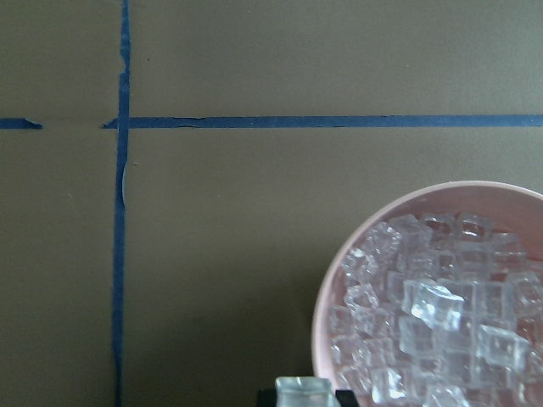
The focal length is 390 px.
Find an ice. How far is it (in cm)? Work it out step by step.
Position in the image: (502, 348)
Opposite edges: (497, 365), (506, 330)
Size in the image = √((506 − 497)² + (365 − 330)²) = 36 px
Physical size ≈ 2.6 cm
Distance from the camera = focal length × physical size ÷ size in the image = 390 × 2.6 ÷ 36 = 28.2 cm
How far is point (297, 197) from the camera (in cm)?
34.3
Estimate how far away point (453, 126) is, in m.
0.342
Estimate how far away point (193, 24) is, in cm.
35.7
